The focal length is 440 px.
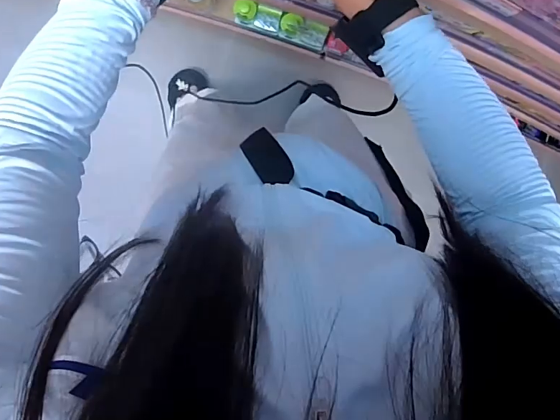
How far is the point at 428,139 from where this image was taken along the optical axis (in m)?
0.353

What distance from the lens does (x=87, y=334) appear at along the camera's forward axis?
0.539ft

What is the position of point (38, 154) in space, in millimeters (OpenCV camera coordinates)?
(-157, -33, 255)

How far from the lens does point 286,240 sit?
245mm

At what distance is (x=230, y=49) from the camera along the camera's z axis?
142.4cm

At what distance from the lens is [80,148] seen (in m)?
0.296

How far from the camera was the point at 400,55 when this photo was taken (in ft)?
1.100

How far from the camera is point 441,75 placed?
322 millimetres

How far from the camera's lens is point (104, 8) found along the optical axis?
285mm

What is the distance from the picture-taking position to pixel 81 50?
277 mm
